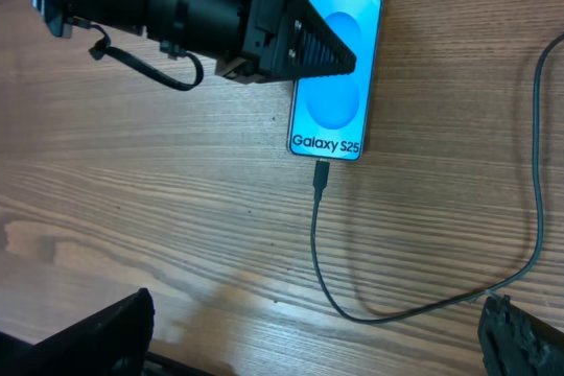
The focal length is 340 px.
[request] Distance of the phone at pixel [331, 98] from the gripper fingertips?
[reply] 9.6 in.
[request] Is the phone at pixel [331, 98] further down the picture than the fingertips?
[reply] No.
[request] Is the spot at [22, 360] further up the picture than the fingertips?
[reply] No.
